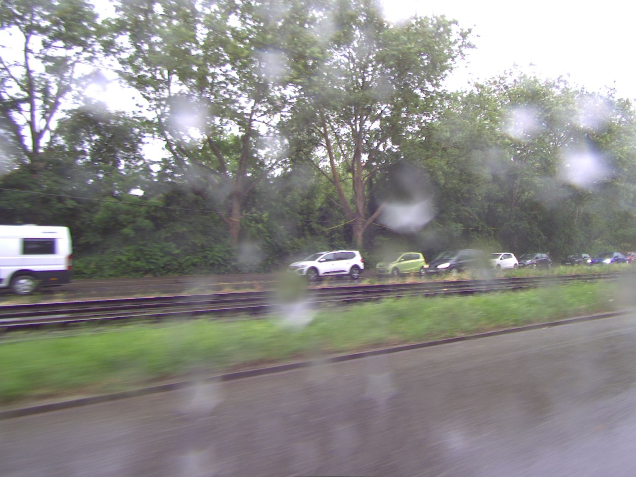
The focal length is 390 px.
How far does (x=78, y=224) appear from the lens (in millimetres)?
22856

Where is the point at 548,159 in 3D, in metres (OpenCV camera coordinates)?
(22.86, -7.48, 37.75)

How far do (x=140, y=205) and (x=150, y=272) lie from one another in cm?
369

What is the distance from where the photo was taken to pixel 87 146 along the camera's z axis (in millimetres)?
32265

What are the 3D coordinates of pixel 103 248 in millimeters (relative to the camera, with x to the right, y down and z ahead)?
(-11677, 523, 21997)

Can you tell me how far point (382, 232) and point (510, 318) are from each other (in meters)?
26.8

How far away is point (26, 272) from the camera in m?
14.7

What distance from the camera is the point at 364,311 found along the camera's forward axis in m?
6.34

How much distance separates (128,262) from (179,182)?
17.2 ft

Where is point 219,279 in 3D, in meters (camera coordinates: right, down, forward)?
(-5.01, 2.00, 20.17)

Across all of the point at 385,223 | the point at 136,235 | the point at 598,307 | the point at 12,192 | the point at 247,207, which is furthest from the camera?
the point at 385,223

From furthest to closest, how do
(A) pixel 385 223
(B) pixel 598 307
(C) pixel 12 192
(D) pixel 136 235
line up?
(A) pixel 385 223 > (D) pixel 136 235 > (C) pixel 12 192 > (B) pixel 598 307

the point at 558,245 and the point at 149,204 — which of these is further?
the point at 558,245

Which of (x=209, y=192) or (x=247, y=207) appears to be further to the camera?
(x=247, y=207)

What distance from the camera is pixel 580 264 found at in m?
24.3

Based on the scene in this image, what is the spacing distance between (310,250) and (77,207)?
13.8 meters

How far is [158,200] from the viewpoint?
70.5 ft

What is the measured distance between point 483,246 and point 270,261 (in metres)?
24.0

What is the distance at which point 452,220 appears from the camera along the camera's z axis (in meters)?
33.2

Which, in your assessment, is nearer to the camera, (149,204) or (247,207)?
(149,204)

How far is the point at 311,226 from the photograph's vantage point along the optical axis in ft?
95.2

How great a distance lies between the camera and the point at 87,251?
857 inches

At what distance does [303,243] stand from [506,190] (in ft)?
92.2
